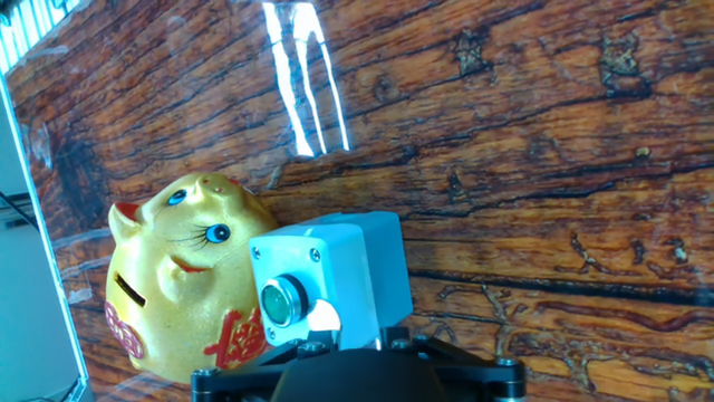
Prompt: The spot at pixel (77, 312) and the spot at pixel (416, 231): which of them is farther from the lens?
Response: The spot at pixel (77, 312)

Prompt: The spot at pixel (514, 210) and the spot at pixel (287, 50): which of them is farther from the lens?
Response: The spot at pixel (287, 50)

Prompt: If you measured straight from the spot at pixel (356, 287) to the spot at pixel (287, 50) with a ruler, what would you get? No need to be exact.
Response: 182 millimetres

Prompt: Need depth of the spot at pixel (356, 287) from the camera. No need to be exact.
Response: 295 millimetres

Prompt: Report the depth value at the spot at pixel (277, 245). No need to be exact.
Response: 303 millimetres

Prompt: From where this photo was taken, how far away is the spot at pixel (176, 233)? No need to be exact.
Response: 327 millimetres

